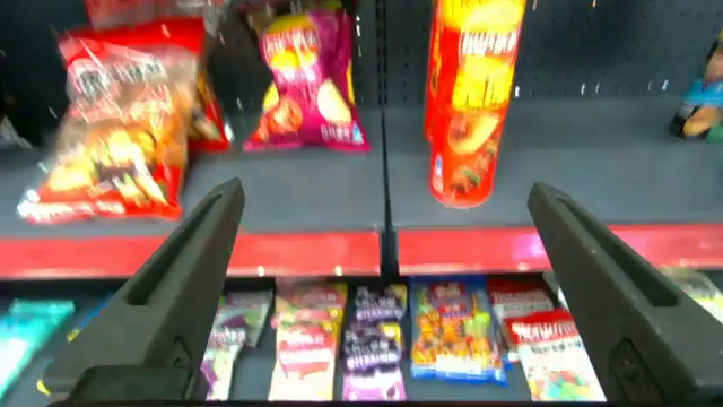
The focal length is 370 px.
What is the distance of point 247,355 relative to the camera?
27.50 inches

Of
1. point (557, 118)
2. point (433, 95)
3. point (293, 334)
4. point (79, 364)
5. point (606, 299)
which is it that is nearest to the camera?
point (79, 364)

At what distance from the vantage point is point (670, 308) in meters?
0.076

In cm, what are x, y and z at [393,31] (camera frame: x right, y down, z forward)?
(4.4, -25.2, 51.9)

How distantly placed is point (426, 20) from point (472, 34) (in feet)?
0.899

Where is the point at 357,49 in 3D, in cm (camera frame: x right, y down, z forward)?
(-0.7, -23.3, 53.4)

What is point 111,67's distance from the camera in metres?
0.433

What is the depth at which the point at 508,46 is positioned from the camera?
27.6 cm

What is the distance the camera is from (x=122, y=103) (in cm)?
40.9

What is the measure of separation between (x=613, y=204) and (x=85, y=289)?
102.0 centimetres

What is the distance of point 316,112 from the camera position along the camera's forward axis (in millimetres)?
457

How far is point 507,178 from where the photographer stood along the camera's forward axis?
39.0cm

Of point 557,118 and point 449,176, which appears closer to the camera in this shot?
point 449,176

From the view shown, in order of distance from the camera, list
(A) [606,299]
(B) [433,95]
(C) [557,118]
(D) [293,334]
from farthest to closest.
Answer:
(D) [293,334] > (C) [557,118] > (B) [433,95] > (A) [606,299]

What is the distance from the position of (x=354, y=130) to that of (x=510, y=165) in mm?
191

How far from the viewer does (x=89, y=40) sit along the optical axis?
448mm

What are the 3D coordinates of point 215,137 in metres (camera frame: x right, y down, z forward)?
(-0.202, -0.098, 0.502)

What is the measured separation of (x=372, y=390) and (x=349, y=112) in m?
0.458

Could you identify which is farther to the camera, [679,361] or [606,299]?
[606,299]

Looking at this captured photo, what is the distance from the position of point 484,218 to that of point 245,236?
8.72 inches

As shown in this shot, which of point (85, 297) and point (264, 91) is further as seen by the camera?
point (85, 297)

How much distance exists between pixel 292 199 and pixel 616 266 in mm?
333

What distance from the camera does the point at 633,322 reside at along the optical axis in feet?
0.251
